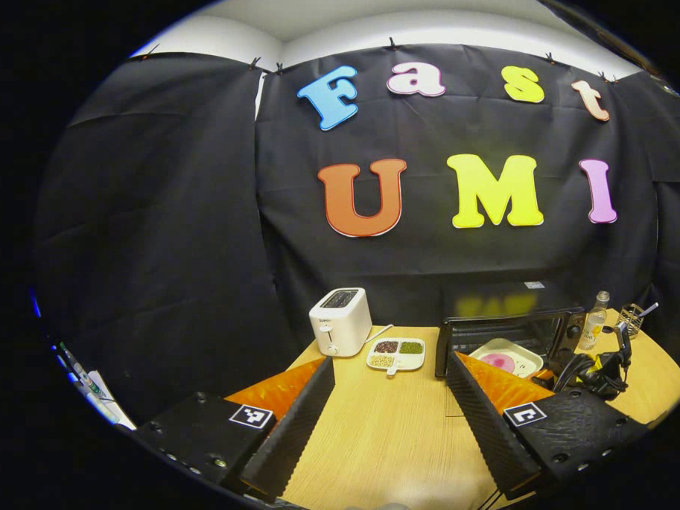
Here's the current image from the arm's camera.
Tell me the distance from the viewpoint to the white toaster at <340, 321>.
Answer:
Somewhere near 556mm.
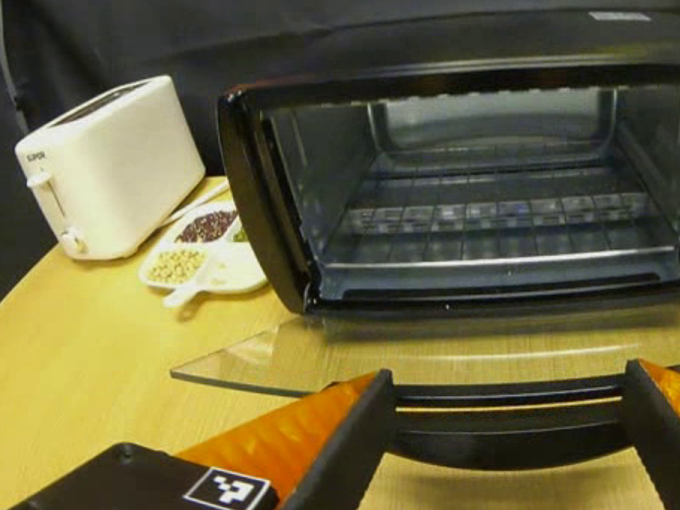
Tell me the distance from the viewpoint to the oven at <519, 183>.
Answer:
Somewhere near 379mm.
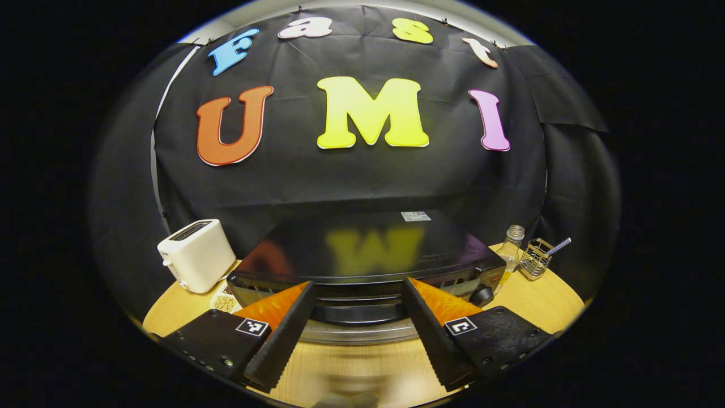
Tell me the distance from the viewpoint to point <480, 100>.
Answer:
Somewhere near 448mm.
